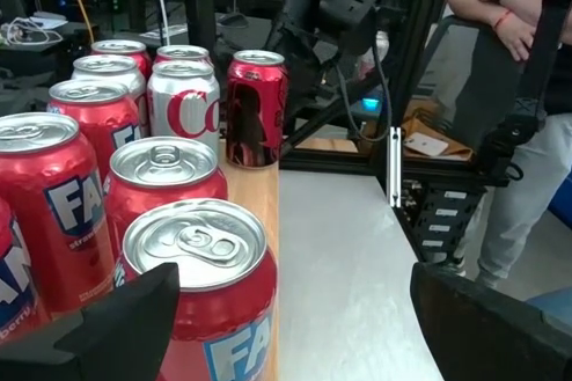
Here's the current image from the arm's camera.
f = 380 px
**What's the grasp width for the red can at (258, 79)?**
Probably around 61 millimeters.

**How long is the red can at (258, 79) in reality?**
That's around 124 millimeters.

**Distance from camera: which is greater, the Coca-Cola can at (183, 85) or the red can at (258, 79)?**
The red can is further away.

